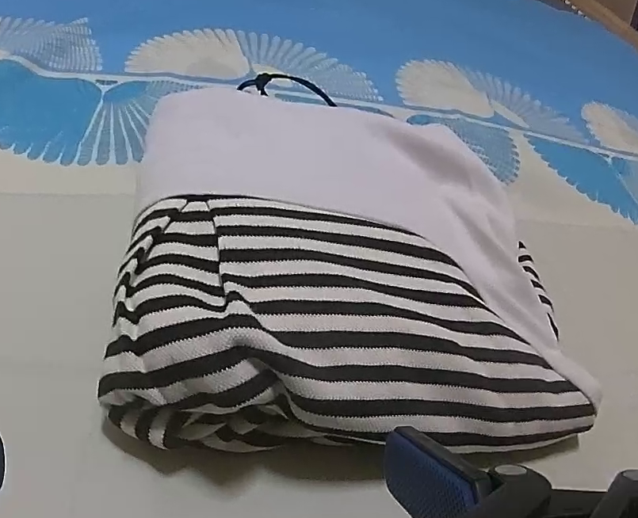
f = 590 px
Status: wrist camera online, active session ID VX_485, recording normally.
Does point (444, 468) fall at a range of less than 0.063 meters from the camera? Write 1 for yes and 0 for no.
0
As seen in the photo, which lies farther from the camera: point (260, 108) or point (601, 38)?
point (601, 38)
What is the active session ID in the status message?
VX_485
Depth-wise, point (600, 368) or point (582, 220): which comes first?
point (600, 368)
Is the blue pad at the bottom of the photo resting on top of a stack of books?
No, there are no books; the blue pad is on the end of a dark gripper finger.
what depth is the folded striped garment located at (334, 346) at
0.255 meters
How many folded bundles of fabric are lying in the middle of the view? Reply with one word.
One
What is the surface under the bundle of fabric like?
It is a pale cream surface with a blue and white shell-like or fan-like pattern along the far side.
